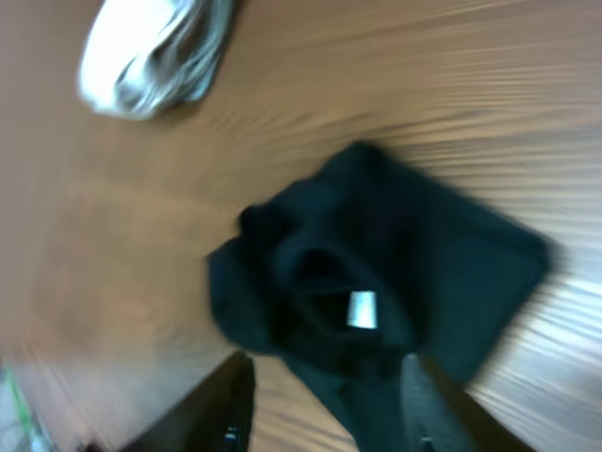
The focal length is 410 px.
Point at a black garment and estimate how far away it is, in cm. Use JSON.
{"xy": [365, 227], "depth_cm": 31.6}
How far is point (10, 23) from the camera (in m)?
0.74
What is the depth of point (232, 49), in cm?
57.9
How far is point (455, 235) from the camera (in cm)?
31.4
